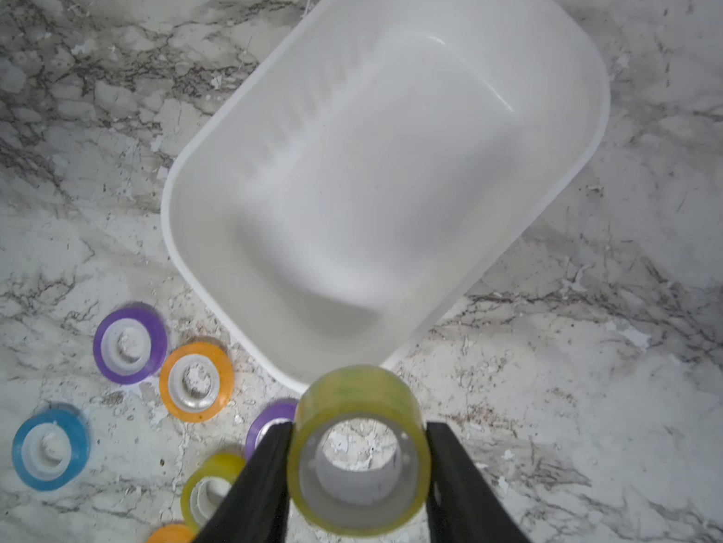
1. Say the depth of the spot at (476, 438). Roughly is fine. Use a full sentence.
The distance between the lens and the spot at (476, 438) is 23 centimetres.
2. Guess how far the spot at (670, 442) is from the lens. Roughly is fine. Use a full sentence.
Relative to the camera, the spot at (670, 442) sits at a depth of 23 centimetres.
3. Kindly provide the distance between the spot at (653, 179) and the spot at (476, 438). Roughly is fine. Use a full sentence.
The distance of the spot at (653, 179) from the spot at (476, 438) is about 22 centimetres.
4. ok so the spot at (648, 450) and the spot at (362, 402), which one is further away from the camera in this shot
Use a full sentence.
Between the spot at (648, 450) and the spot at (362, 402), the more distant from the lens is the spot at (648, 450).
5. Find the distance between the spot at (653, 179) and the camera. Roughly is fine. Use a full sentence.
The distance between the lens and the spot at (653, 179) is 23 centimetres.
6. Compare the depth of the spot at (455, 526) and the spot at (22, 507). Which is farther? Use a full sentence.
Checking the spot at (455, 526) against the spot at (22, 507), the farther from the camera turns out to be the spot at (22, 507).
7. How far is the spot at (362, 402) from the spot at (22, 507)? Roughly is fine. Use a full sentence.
Going straight from the spot at (362, 402) to the spot at (22, 507) covers 34 centimetres.
